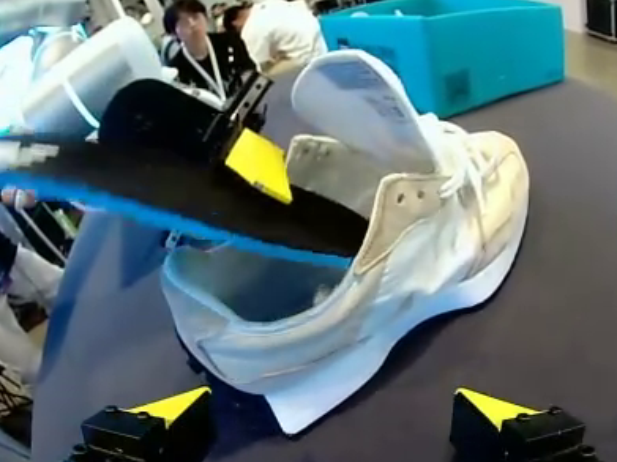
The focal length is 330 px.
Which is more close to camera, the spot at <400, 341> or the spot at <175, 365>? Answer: The spot at <400, 341>
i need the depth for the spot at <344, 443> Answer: 166 millimeters
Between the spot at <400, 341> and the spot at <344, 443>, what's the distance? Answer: 77 millimeters
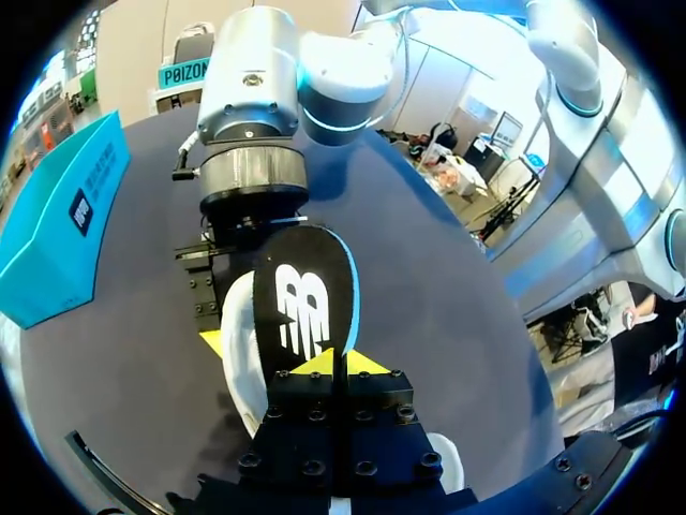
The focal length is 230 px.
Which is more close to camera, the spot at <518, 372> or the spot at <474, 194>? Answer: The spot at <518, 372>
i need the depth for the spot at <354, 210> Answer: 346 millimeters
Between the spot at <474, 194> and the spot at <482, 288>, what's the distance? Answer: 2347 millimeters
